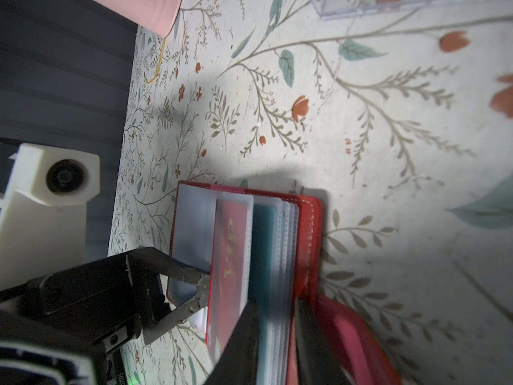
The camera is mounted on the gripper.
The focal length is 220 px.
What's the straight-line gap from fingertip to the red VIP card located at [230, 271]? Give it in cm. 3.0 cm
